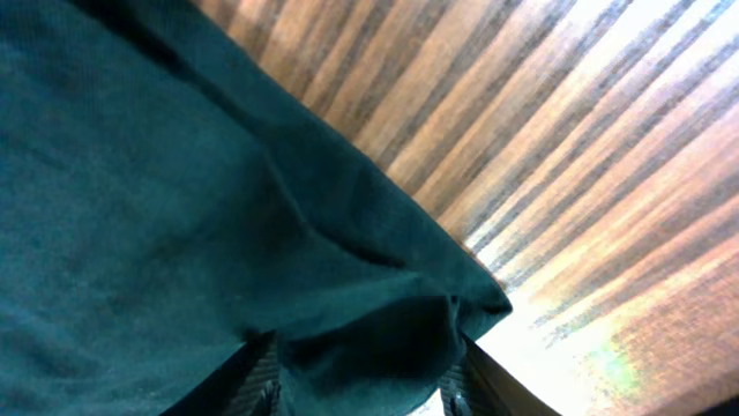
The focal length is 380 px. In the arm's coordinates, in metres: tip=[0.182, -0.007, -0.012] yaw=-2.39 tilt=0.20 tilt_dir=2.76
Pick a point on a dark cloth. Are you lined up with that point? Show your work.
Dark cloth: at (206, 225)
Spot straight below the gripper: (364, 336)
Error right in the picture ≈ -0.032 m
Error up in the picture ≈ 0.038 m
Picture right, in the arm's axes = (cos(yaw), sin(yaw)) = (cos(-2.39), sin(-2.39)) = (-0.731, -0.683)
Picture up, in the arm's axes = (-sin(yaw), cos(yaw)) = (0.683, -0.731)
Move = error right × picture right + error up × picture up = -0.032 × (-0.731, -0.683) + 0.038 × (0.683, -0.731) = (0.049, -0.006) m
Target = tip + move = (0.182, -0.007) + (0.049, -0.006) = (0.231, -0.013) m
Length of the move = √(0.049² + (-0.006)²) = 0.049 m
Lined up (within 0.02 m)? 0.049 ≥ 0.02, so no
